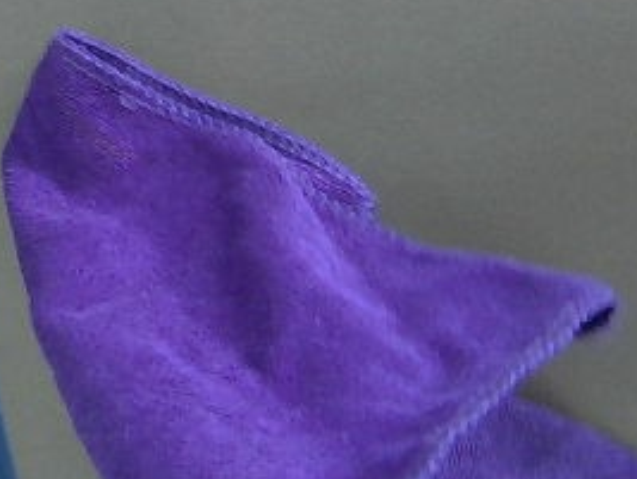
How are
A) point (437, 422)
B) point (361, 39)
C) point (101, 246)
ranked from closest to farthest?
1. point (437, 422)
2. point (101, 246)
3. point (361, 39)

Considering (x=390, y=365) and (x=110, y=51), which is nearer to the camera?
(x=390, y=365)

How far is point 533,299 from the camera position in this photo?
0.298 metres

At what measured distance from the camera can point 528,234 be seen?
0.318 m

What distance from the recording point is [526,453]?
308 millimetres

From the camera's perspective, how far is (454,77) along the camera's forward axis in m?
0.317

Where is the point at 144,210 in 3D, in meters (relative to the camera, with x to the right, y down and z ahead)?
(-0.048, -0.008, 0.303)

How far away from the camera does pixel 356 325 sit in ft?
0.923

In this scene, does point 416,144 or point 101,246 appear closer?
point 101,246

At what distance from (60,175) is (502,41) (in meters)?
0.130

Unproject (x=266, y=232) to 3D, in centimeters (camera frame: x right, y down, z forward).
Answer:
(-1.4, -0.2, 29.3)

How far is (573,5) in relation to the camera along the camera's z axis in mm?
315

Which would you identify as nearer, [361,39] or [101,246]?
[101,246]

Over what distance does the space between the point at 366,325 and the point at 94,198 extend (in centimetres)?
8.5

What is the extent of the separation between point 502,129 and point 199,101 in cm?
8.5

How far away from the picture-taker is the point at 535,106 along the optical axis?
0.316 metres

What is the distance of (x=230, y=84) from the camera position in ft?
1.047

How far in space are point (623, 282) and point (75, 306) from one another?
0.149 meters

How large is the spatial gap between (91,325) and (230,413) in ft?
0.156

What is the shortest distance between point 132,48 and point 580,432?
0.164m

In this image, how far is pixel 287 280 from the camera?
0.936 ft

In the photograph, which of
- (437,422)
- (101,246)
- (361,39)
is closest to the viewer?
(437,422)

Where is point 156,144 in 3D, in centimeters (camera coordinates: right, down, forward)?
(-4.6, -2.7, 30.8)
